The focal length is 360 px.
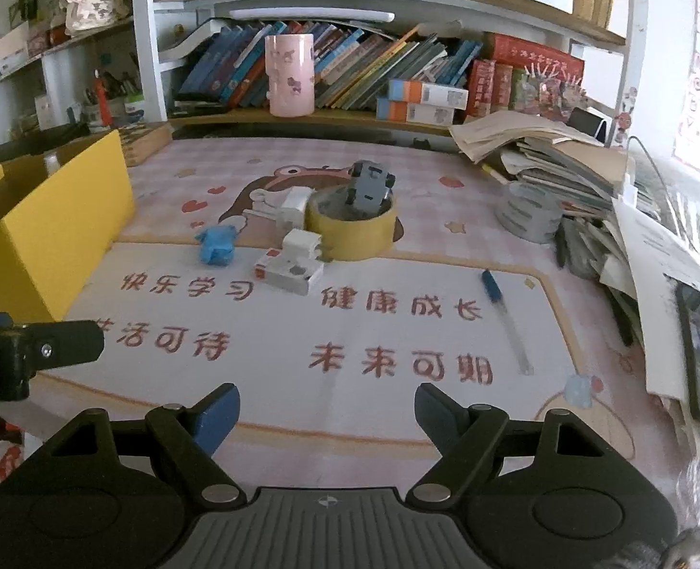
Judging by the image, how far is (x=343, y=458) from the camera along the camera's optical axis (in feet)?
0.649

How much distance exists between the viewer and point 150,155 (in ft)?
1.916

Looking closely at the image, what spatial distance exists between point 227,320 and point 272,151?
0.398 metres

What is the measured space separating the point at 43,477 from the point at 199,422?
0.047m

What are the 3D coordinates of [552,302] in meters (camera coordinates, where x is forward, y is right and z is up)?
(0.319, 0.203, -0.015)

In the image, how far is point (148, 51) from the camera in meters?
0.529

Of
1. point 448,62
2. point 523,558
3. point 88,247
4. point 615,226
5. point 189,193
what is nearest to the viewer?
point 523,558

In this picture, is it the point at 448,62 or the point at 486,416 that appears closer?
the point at 486,416

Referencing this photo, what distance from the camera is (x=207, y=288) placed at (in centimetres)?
30.5

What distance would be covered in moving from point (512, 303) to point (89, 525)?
338 mm

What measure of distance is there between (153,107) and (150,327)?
1.945ft

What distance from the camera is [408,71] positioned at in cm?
61.4

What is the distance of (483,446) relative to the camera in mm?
70

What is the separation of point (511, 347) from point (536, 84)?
1.823 ft

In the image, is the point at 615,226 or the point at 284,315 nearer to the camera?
the point at 284,315

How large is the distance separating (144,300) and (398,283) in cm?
23.2

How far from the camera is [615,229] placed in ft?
1.128

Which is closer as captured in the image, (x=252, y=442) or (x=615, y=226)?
(x=252, y=442)

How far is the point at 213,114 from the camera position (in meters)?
0.664

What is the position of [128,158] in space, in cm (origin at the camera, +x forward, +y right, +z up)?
(53.3, -39.3, 23.6)

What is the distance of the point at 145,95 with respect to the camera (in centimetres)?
59.3

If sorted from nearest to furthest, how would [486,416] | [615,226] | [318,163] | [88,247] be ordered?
[486,416]
[88,247]
[615,226]
[318,163]

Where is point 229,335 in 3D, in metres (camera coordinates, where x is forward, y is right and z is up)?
(0.265, -0.092, -0.039)
